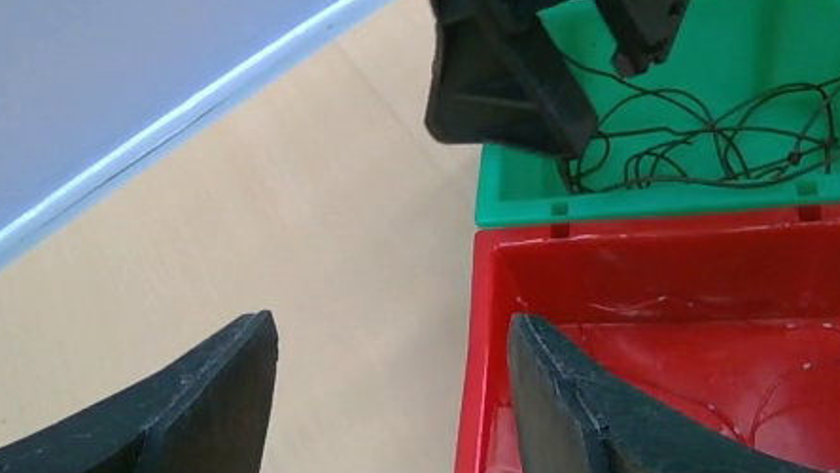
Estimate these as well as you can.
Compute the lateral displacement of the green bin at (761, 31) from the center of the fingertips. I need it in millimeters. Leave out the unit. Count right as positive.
175

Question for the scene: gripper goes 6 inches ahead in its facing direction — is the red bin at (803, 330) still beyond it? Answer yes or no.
No

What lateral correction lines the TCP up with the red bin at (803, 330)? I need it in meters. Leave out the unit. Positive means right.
0.169

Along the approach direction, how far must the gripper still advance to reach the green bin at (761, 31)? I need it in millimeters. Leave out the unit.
229

